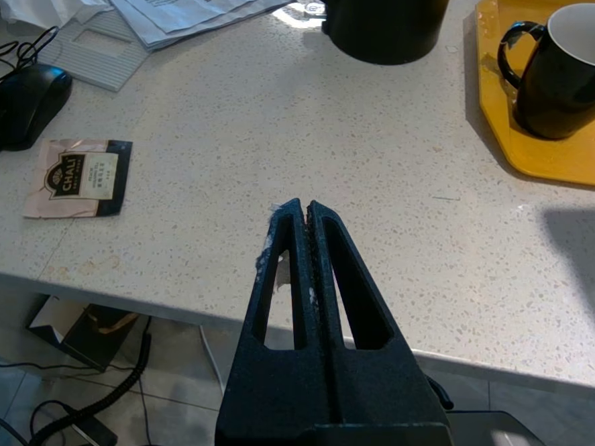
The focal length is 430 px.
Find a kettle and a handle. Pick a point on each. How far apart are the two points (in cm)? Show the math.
Kettle: at (384, 20), depth ~ 46.1 cm
Handle: at (530, 27), depth ~ 39.9 cm
Difference in the image plane ~ 12.5 cm
Depth difference = 46.1 - 39.9 = 6.2 cm
Distance = sqrt(difference in the image plane**2 + depth difference**2) = sqrt(12.5**2 + 6.2**2) = 14.0 cm
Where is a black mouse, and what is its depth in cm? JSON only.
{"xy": [29, 96], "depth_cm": 45.4}
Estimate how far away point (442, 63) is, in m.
0.505
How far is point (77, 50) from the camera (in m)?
0.521
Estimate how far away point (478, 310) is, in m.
0.348
